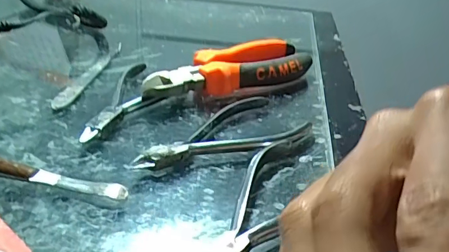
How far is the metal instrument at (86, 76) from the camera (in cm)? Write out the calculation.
Edges: (52, 109), (121, 49)
Actual size across the view ~ 7.3 cm
Size in pixels = sqrt((121 - 52)**2 + (109 - 49)**2) = 91 px
Focal length ~ 440 px
Depth = focal length * actual size / size in pixels = 440 * 7.3 / 91 = 35.3 cm
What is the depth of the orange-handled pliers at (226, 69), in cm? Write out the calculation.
Edges: (141, 86), (311, 56)
Actual size across the view ~ 13.5 cm
Size in pixels = sqrt((311 - 141)**2 + (86 - 56)**2) = 173 px
Depth = focal length * actual size / size in pixels = 440 * 13.5 / 173 = 34.3 cm
